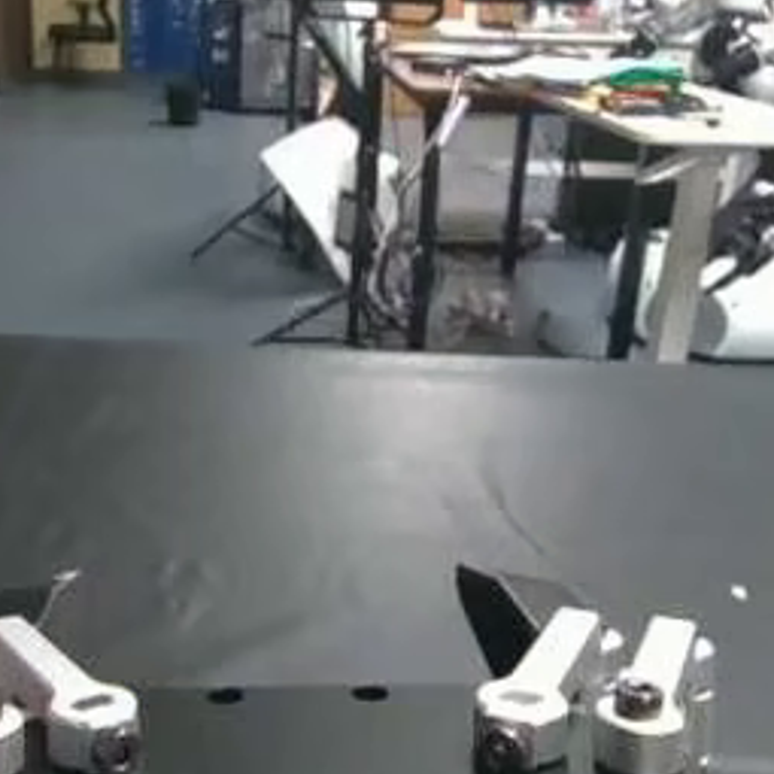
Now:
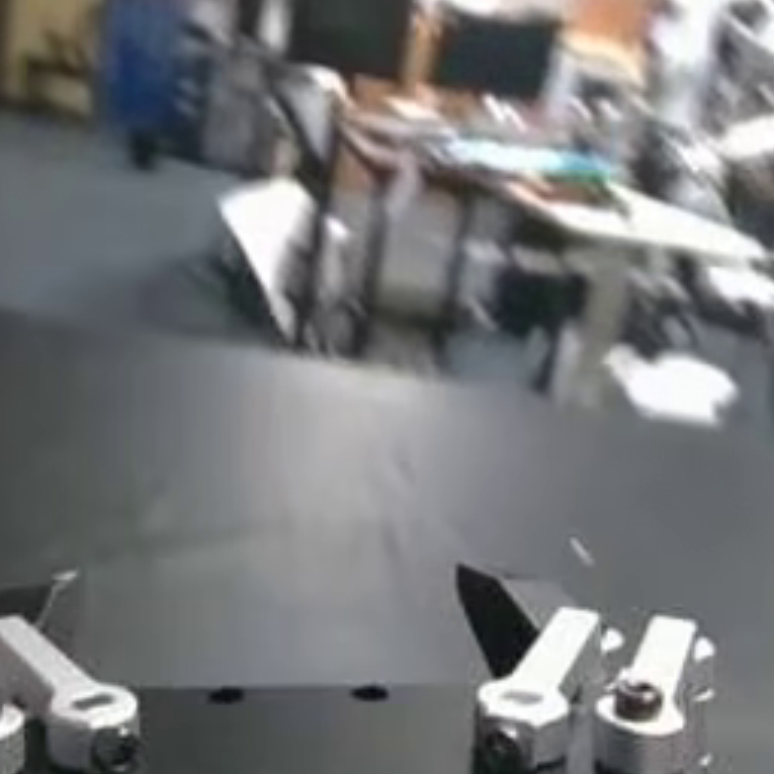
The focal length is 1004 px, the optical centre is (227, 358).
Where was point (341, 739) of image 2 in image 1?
on the gripper
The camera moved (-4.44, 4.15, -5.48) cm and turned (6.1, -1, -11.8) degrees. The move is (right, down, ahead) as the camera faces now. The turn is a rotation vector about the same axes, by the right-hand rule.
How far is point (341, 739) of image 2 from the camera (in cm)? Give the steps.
Match in image 1: it moves with the camera, so can't triangulate
Estimated depth ≈ 15.5 cm
